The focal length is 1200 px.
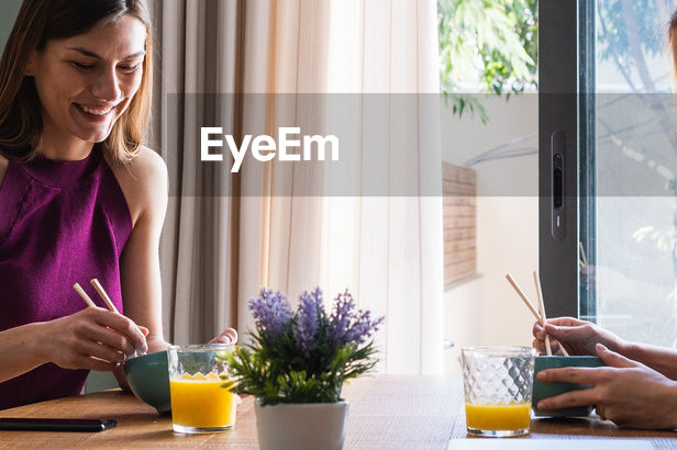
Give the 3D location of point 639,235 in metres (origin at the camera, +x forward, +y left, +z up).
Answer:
(2.85, -0.72, -0.03)

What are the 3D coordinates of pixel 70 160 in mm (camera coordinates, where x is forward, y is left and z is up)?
(1924, 427, 104)

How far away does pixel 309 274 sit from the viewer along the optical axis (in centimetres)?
290

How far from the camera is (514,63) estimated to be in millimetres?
5353

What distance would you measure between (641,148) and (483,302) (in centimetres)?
400

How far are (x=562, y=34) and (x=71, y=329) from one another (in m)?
1.72

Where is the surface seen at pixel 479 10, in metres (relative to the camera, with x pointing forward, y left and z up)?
(5.19, -0.62, 0.94)

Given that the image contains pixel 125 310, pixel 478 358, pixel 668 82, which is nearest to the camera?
pixel 478 358

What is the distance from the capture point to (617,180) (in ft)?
9.37

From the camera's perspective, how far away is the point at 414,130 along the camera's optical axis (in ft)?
9.34

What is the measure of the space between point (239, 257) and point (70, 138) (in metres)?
1.07

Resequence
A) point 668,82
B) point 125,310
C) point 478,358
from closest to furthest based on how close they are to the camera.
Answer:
point 478,358, point 125,310, point 668,82

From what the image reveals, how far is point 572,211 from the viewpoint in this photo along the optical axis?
2.84 meters

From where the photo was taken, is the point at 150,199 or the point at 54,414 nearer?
the point at 54,414

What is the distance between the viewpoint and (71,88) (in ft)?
6.04

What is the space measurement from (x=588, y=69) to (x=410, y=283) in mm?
673

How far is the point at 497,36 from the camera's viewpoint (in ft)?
17.2

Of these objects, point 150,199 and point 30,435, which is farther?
point 150,199

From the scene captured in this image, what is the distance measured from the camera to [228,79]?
2.91 m

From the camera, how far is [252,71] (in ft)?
9.50

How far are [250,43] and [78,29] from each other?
109cm

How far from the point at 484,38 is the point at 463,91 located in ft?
0.97
